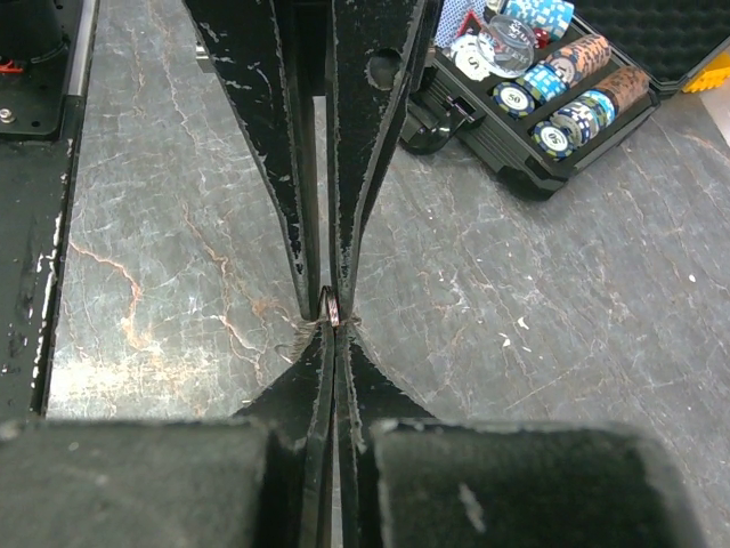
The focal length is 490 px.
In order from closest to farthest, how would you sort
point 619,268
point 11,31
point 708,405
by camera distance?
1. point 11,31
2. point 708,405
3. point 619,268

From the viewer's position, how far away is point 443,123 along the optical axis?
0.448 metres

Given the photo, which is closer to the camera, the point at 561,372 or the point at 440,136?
the point at 561,372

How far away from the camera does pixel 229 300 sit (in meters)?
0.357

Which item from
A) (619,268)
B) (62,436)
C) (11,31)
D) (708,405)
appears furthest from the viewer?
(619,268)

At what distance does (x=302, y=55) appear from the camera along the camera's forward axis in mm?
118

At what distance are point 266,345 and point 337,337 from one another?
0.233 m

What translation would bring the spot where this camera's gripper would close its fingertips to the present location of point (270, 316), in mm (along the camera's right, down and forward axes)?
(-60, 14, 210)

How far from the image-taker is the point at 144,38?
0.452 meters

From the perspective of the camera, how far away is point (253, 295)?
1.192ft

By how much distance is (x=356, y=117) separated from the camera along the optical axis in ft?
0.390

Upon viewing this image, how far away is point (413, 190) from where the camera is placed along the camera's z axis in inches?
17.67

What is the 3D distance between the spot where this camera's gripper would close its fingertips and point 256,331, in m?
0.215

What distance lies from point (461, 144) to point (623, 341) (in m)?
0.232

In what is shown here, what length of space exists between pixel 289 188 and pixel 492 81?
1.269 ft

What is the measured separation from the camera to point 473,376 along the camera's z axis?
1.247 ft

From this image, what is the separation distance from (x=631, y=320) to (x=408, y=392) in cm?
22.4

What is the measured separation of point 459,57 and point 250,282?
0.289m

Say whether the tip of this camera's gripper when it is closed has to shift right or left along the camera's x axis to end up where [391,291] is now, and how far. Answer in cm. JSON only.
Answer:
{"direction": "right", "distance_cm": 3.0}

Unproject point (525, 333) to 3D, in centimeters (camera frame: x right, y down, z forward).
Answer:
(13.0, 4.9, 40.9)

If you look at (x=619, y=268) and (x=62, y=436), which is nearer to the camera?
(x=62, y=436)

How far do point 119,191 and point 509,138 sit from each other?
326 mm

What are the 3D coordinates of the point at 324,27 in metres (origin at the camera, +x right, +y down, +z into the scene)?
(-0.009, -0.057, 0.113)

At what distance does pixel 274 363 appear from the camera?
0.344m

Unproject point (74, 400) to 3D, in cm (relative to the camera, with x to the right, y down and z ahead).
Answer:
(-18.3, 8.0, 30.1)

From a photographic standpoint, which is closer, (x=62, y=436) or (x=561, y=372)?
(x=62, y=436)

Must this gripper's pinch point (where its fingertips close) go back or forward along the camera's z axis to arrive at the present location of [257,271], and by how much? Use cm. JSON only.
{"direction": "forward", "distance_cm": 22.4}
